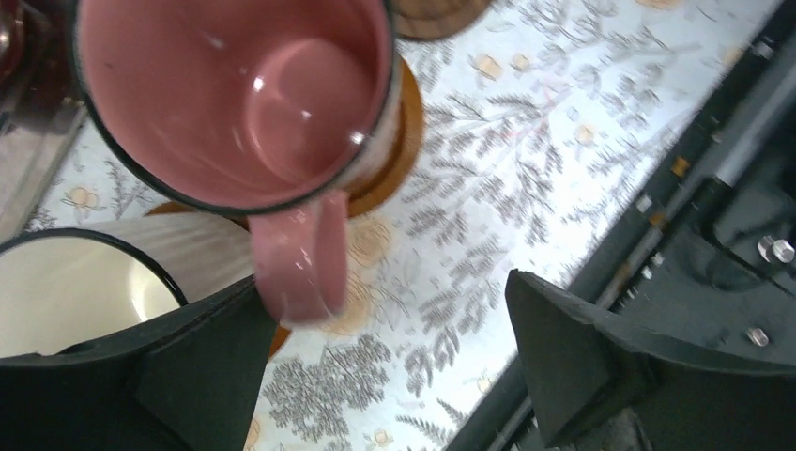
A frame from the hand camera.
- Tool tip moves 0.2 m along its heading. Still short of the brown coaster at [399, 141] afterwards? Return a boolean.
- false
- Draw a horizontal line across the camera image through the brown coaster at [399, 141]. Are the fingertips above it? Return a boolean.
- false
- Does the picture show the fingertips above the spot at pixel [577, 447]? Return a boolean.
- true
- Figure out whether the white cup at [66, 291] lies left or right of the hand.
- left
